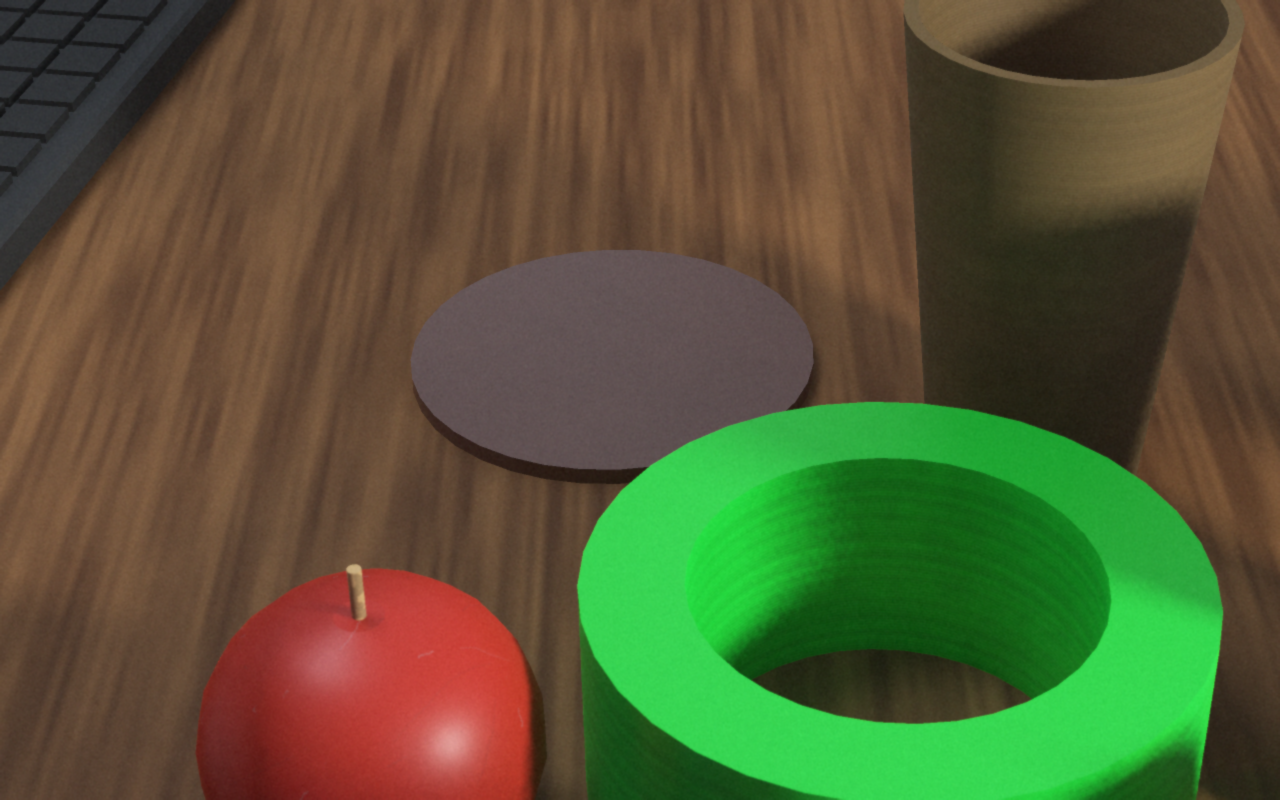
### Given the cup at x=1060, y=200 and the surface at x=266, y=743, return the one farther from the camera.
The cup at x=1060, y=200.

### which is deeper the surface at x=569, y=419 or the surface at x=63, y=176
The surface at x=63, y=176.

### Where along the depth axis is the coaster at x=606, y=362, counting from the camera? Measure in centimetres. Roughly is fine.
56 cm.

### Tell me if the surface at x=1062, y=620 is beyond 70 cm from the camera.
No.

### How far does the surface at x=1123, y=677 lie from the point of view of this shot? Measure in centimetres. Roughly is fine.
40 cm.

### If you measured from the camera, would the surface at x=1233, y=93 or the surface at x=568, y=554 be closer?
The surface at x=568, y=554.

### Find the distance between the coaster at x=606, y=362 and the cup at x=1060, y=200. Measure in centimetres. Roughly is fine.
14 cm.

### Can you measure the surface at x=569, y=419 to the surface at x=1062, y=620? Measure in centimetres. Roughly is fine.
14 cm.

